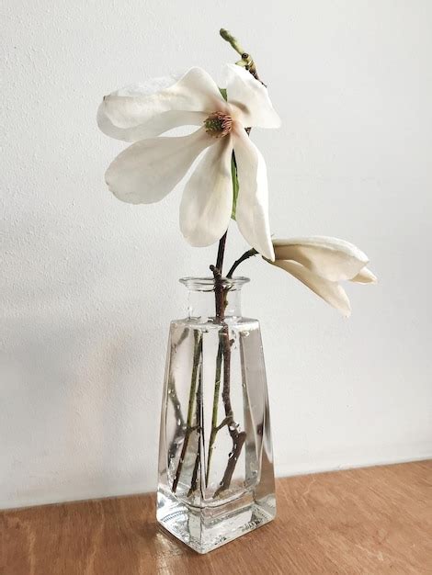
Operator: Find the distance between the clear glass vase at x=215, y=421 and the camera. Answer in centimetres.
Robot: 50.0 centimetres, roughly.
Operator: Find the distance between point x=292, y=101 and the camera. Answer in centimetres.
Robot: 61.3 centimetres, roughly.
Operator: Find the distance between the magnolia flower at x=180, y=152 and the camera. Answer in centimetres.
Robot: 48.1 centimetres, roughly.
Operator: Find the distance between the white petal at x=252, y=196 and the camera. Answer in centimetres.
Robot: 45.5 centimetres, roughly.
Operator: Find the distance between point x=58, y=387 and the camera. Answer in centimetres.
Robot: 56.4 centimetres, roughly.
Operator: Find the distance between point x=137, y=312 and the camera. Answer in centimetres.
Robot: 57.8 centimetres, roughly.
